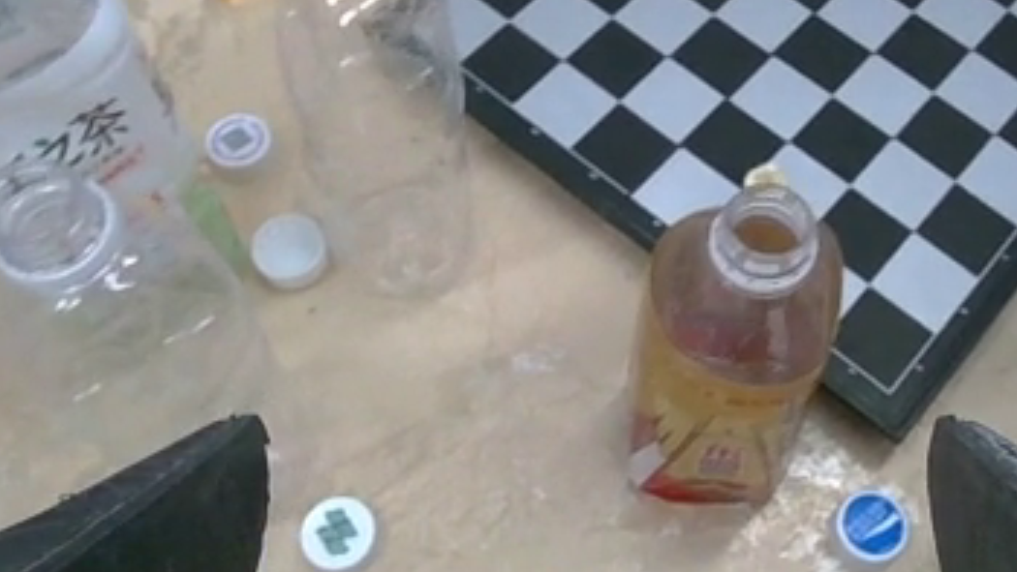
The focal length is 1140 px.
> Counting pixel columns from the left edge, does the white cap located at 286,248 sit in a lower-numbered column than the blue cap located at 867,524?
Yes
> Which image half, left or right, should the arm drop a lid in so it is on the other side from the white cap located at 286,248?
Right
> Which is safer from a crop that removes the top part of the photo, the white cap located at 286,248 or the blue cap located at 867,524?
The blue cap
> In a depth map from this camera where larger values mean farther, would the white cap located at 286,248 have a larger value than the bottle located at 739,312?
Yes
